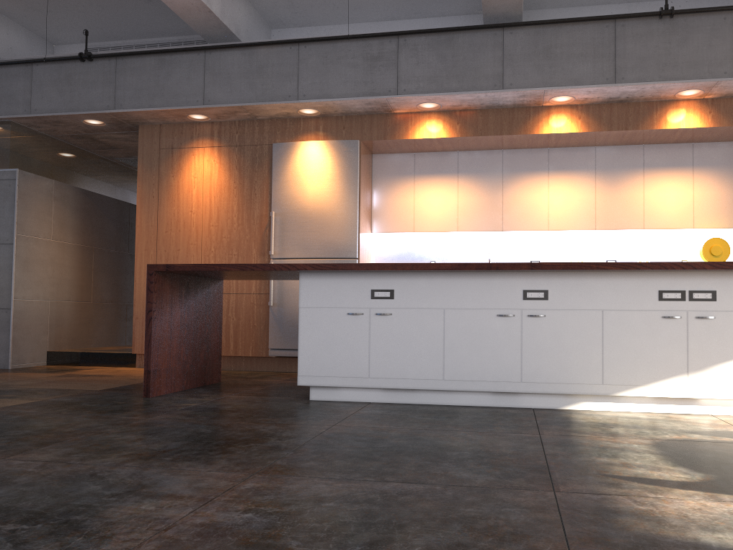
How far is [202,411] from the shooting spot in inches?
157

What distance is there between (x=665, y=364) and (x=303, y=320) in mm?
2430

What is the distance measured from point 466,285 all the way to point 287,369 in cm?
307

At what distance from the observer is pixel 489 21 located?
6.20 meters

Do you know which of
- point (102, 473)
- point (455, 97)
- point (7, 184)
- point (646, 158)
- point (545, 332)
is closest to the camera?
point (102, 473)

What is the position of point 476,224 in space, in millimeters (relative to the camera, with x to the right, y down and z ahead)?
(1206, -551, 6949)

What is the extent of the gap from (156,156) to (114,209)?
185 centimetres

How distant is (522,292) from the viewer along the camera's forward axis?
4207mm

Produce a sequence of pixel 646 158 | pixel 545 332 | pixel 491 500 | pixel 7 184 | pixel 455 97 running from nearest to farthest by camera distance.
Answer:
1. pixel 491 500
2. pixel 545 332
3. pixel 455 97
4. pixel 646 158
5. pixel 7 184

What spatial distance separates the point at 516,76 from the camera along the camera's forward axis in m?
5.93

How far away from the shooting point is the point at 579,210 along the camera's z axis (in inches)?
264

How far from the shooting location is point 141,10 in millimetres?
7268

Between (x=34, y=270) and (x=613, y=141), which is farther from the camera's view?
(x=34, y=270)

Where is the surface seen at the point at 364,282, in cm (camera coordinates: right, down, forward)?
(-1, 5, 445)

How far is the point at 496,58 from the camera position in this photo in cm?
598

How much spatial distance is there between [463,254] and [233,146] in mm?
2809

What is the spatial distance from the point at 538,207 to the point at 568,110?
1055mm

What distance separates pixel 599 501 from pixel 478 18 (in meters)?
6.22

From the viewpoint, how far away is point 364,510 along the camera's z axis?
1.96 meters

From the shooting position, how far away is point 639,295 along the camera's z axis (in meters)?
4.04

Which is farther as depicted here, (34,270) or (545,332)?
(34,270)

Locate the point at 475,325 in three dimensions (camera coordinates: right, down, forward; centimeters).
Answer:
(73, 34, 426)
